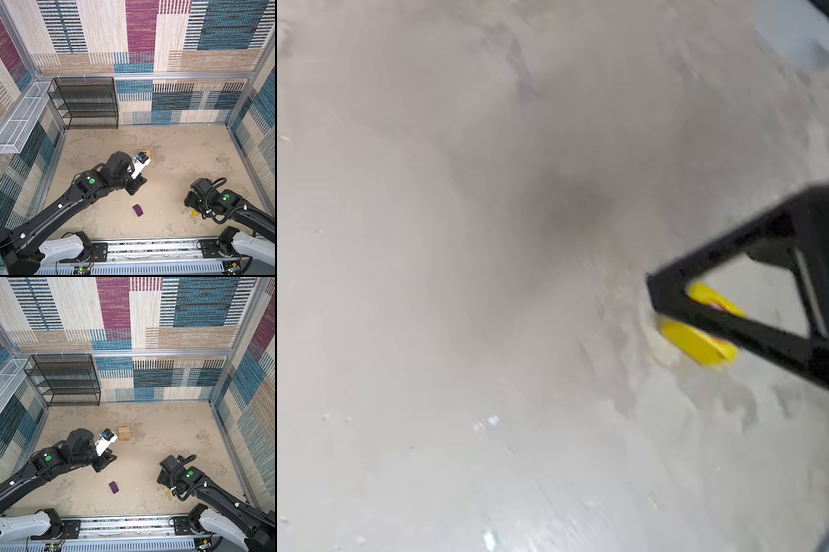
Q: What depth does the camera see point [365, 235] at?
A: ~16 inches.
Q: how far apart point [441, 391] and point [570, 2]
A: ~10 inches.
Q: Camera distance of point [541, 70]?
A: ~19 inches.
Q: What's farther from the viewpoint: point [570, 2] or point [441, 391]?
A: Point [570, 2].
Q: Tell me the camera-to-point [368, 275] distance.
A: ~15 inches.
